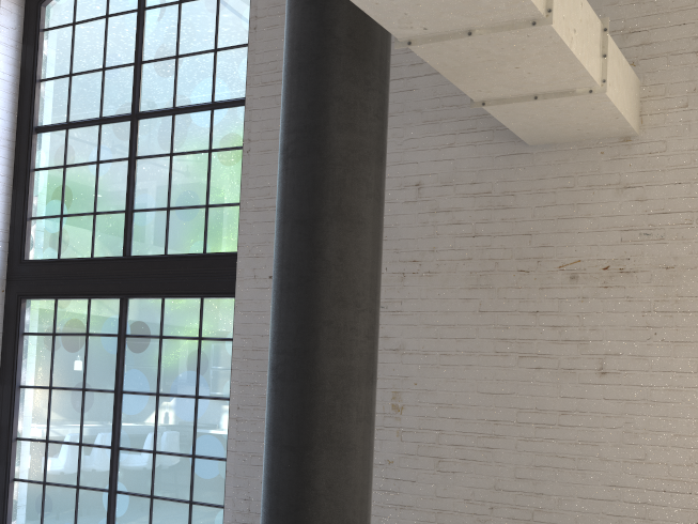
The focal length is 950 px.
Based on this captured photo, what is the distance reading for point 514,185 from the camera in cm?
548

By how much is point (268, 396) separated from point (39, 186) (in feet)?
13.5

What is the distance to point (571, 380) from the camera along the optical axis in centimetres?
518

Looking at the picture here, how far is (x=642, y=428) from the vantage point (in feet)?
16.3

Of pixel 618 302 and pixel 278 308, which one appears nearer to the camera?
pixel 278 308

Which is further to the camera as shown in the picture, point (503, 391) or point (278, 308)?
point (503, 391)

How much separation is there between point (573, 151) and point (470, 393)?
1.45 m

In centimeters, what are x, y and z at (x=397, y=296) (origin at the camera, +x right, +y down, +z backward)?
(29, 21, -572)

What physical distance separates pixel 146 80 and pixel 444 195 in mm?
2847

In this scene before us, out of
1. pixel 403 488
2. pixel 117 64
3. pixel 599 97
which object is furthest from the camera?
pixel 117 64

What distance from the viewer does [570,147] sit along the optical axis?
5.37 m

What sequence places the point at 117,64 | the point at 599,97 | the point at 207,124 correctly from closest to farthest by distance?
the point at 599,97, the point at 207,124, the point at 117,64

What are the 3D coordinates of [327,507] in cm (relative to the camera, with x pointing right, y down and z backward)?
(-10, 111, -423)

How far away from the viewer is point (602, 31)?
4.46 metres

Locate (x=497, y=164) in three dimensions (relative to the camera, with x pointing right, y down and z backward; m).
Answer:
(0.85, -0.56, -5.55)

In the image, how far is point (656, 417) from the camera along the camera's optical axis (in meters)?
4.95

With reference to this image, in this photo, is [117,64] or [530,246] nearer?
[530,246]

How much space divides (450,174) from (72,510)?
3911 mm

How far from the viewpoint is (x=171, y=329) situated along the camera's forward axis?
22.6 feet

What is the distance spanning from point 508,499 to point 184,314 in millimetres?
2784

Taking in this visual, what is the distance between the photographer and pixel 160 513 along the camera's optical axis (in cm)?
670

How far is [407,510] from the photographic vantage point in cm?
550

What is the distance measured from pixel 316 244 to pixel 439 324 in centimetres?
144
